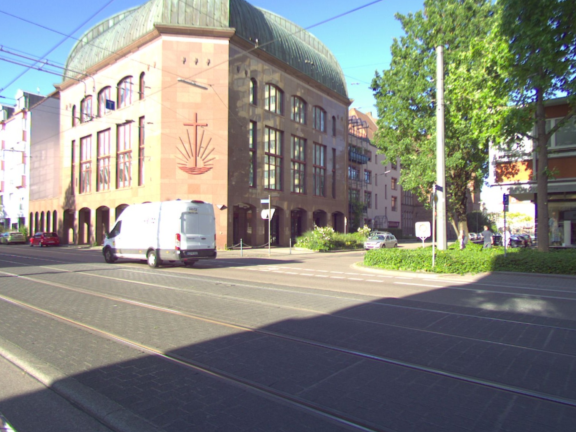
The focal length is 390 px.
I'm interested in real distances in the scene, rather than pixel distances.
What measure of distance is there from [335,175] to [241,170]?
14.8 m

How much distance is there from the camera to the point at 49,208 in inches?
1703

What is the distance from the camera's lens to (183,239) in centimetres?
1467

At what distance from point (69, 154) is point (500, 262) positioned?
40456mm

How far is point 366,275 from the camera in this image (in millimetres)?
14476

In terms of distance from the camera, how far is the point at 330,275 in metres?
14.4

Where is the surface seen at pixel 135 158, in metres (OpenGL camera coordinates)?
(-12.26, 4.46, -31.70)

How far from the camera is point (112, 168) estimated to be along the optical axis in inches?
1346

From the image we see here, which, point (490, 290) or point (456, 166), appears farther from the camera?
point (456, 166)

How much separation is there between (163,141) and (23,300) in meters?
22.6

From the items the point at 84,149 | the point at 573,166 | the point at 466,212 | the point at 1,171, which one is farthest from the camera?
the point at 1,171

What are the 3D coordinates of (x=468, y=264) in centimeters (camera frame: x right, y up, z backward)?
(672, -174, -1429)

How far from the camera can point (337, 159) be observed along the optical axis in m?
43.3

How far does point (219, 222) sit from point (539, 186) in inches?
654

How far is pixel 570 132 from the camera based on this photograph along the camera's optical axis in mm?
19347

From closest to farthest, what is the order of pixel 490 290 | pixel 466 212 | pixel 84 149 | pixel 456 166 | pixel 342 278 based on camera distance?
pixel 490 290, pixel 342 278, pixel 456 166, pixel 466 212, pixel 84 149

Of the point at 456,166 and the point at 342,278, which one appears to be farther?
the point at 456,166

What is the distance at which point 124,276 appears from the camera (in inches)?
474

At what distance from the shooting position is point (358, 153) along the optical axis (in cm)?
5578

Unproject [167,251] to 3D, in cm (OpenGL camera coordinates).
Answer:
(-467, -135, -1526)

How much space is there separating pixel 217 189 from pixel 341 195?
18.3 meters

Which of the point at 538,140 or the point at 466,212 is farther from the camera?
the point at 466,212

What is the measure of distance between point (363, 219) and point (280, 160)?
27354 mm
